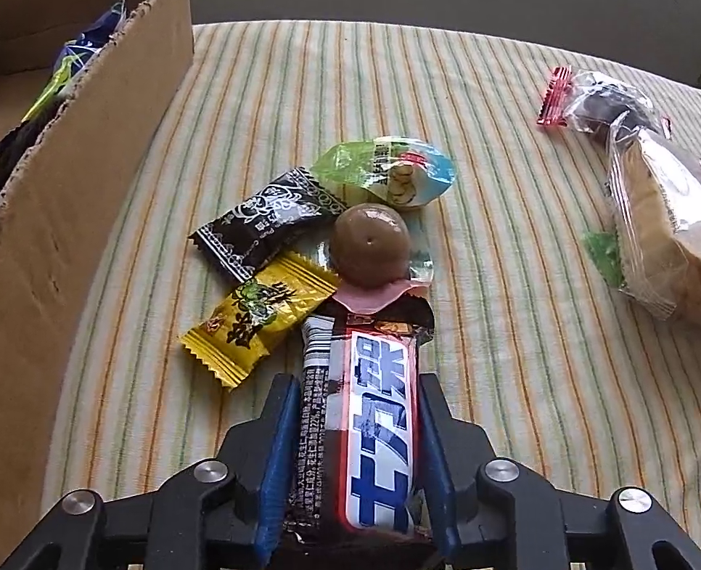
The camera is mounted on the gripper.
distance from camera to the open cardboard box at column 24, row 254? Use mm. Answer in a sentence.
The depth at the open cardboard box at column 24, row 254 is 84 mm.
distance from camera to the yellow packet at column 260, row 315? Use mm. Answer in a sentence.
The depth at the yellow packet at column 260, row 315 is 127 mm.
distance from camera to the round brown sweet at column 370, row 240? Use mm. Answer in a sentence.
The depth at the round brown sweet at column 370, row 240 is 136 mm.
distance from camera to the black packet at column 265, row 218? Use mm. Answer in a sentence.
The depth at the black packet at column 265, row 218 is 143 mm.
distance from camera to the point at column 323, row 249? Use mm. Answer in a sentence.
The depth at the point at column 323, row 249 is 148 mm.
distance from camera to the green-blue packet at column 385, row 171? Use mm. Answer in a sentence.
The depth at the green-blue packet at column 385, row 171 is 147 mm.
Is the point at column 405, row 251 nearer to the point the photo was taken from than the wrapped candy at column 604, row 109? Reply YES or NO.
YES
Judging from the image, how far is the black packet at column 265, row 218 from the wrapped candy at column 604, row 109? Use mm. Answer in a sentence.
The 3D distance between the black packet at column 265, row 218 and the wrapped candy at column 604, row 109 comes to 173 mm.
